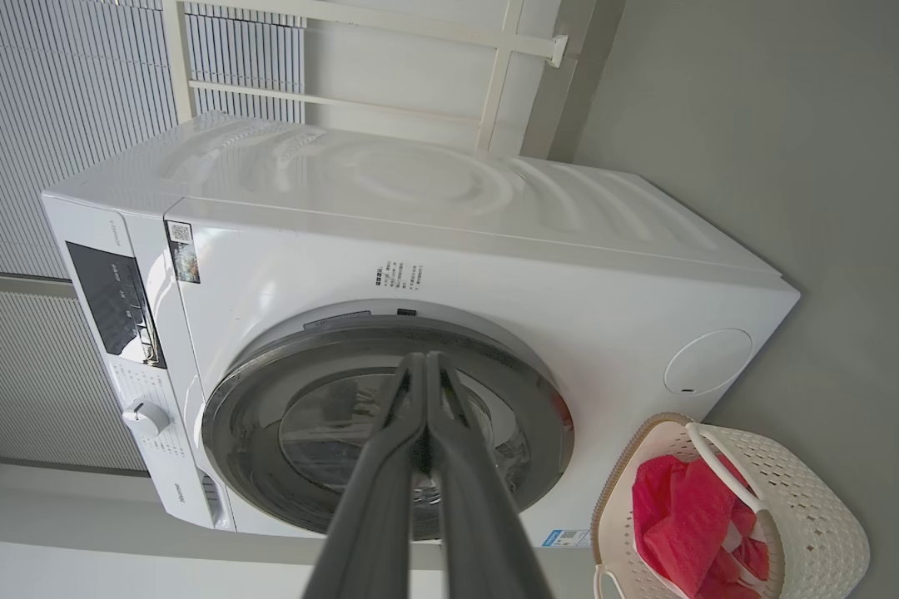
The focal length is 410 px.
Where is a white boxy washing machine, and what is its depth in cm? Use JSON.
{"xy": [290, 252], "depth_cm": 41.9}
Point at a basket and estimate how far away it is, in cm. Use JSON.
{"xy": [815, 535], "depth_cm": 33.8}
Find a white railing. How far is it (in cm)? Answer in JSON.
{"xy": [504, 40], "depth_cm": 105.8}
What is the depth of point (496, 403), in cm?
48.9
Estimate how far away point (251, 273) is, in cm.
43.3
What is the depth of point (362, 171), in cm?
57.4
